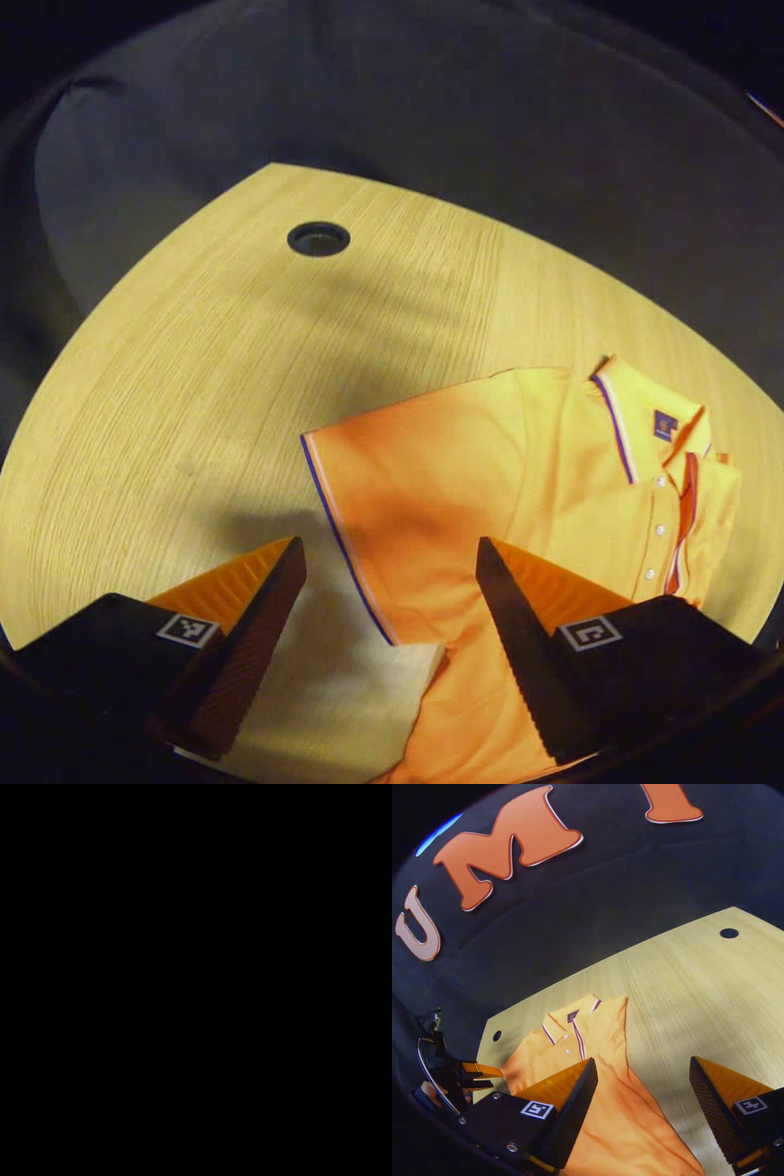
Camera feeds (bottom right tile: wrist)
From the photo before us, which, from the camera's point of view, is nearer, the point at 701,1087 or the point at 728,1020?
the point at 701,1087

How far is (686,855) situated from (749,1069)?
55.2 centimetres

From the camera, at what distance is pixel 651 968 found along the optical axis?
0.453 m

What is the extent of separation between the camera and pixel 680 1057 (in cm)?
25.4

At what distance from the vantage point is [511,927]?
470mm

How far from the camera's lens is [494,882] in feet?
1.181

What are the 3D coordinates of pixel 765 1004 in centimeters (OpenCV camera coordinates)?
(30.6, 4.9, 21.8)

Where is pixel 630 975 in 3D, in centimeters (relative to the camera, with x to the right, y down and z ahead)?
(10.7, -1.5, 47.6)

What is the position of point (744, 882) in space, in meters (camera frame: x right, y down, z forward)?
(0.464, -0.368, 0.364)

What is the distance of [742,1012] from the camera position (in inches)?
9.43

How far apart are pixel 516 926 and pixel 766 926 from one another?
0.706 meters

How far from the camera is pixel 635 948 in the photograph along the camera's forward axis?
21.95 inches

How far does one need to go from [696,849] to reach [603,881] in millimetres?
269

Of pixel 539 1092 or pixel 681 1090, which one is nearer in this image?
pixel 539 1092

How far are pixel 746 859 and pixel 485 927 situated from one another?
2.612 ft

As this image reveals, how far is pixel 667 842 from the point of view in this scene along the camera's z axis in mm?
310

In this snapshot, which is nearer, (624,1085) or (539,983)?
(624,1085)

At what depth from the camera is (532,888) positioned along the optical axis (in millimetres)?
395

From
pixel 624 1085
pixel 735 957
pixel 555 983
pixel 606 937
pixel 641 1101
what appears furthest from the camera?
pixel 555 983

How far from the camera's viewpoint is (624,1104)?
235 mm

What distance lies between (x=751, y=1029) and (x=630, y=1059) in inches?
8.67

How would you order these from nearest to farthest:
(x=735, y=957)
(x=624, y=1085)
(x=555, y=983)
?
1. (x=624, y=1085)
2. (x=735, y=957)
3. (x=555, y=983)

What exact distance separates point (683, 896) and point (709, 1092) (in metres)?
0.540
